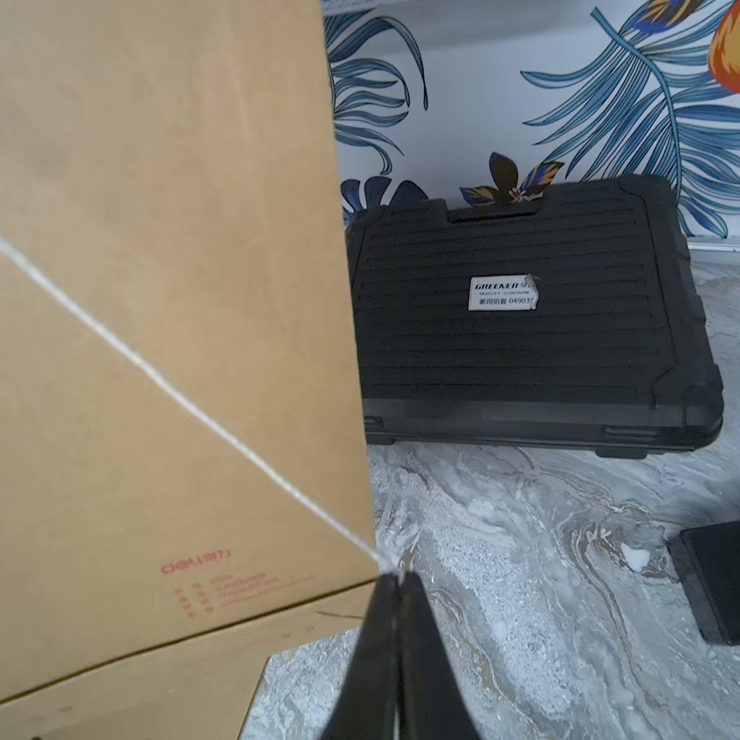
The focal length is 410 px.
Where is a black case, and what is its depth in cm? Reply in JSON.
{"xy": [595, 371], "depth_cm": 35.8}
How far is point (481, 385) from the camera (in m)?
0.381
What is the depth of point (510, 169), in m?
0.512
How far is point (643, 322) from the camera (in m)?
0.365
